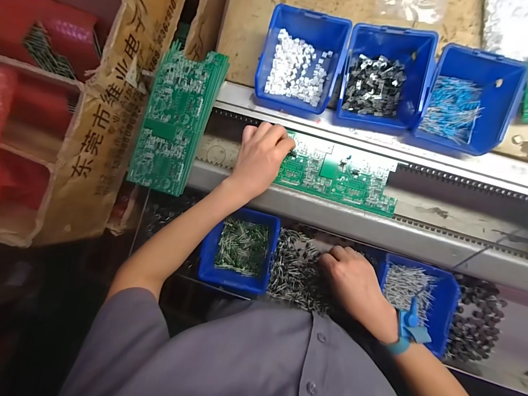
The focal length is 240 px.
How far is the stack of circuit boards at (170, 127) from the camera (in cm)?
40.7
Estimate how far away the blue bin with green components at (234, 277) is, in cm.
43.7
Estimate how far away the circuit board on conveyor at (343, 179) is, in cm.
41.1
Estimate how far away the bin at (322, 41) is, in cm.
38.7
